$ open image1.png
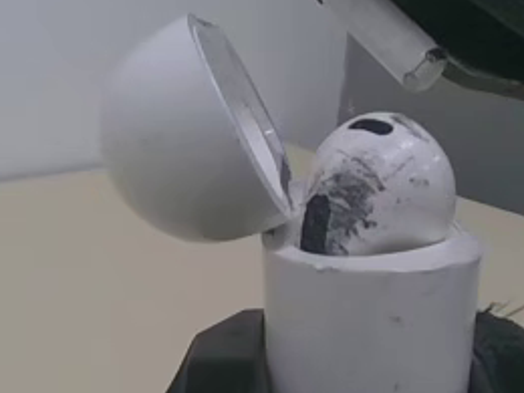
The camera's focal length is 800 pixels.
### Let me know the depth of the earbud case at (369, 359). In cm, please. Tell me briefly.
Around 6.9 centimetres.

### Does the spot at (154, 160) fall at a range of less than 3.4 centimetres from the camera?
no

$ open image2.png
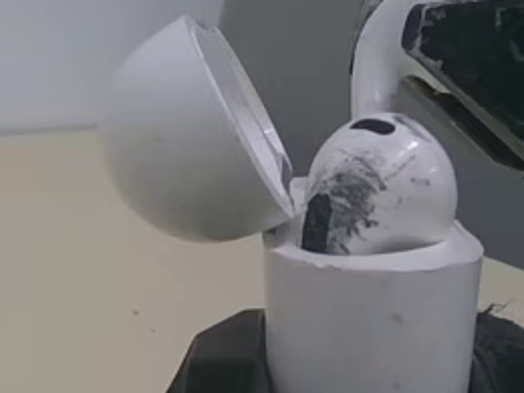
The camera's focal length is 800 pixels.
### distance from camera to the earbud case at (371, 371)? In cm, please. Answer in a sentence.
That's 7.0 centimetres.

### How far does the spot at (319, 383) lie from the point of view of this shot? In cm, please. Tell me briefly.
Depth: 7.2 centimetres.

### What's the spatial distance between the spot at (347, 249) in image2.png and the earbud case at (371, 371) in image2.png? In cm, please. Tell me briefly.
Close to 1.1 centimetres.

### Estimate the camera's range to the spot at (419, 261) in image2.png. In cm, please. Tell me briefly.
Looks like 6.9 centimetres.

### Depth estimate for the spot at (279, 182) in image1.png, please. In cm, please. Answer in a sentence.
The depth is 7.3 centimetres.

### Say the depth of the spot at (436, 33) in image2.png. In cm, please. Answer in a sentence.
The spot at (436, 33) in image2.png sits about 8.6 centimetres away.

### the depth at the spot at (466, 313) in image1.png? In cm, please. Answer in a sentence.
The camera is 7.2 centimetres from the spot at (466, 313) in image1.png.

